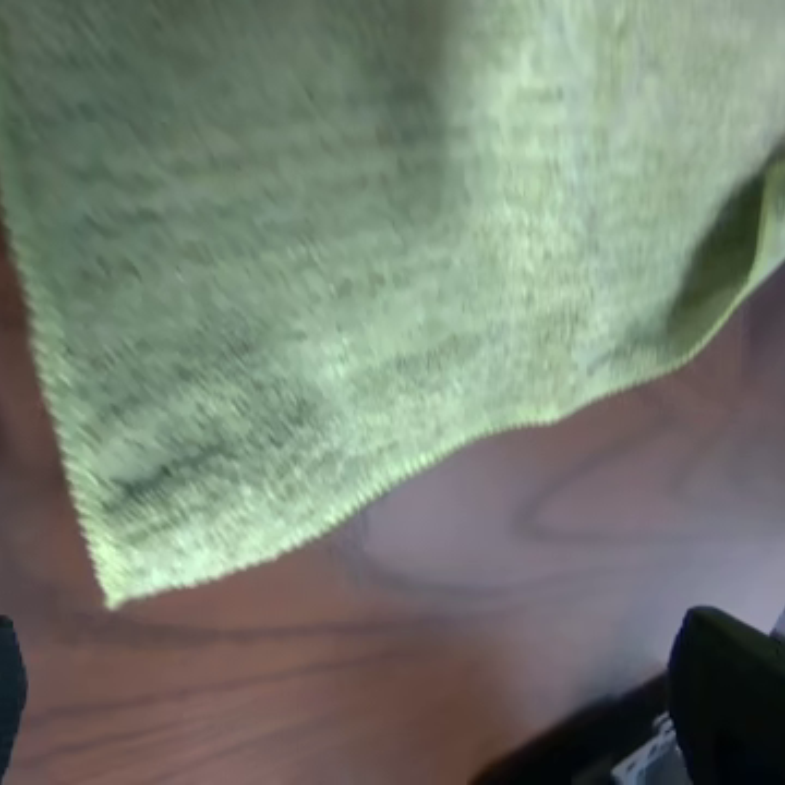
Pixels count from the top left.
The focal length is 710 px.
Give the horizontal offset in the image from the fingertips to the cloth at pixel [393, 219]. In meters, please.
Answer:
Right 0.013 m
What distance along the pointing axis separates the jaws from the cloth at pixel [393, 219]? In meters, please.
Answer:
0.077 m
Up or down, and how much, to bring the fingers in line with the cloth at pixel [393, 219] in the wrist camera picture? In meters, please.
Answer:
Up 0.040 m
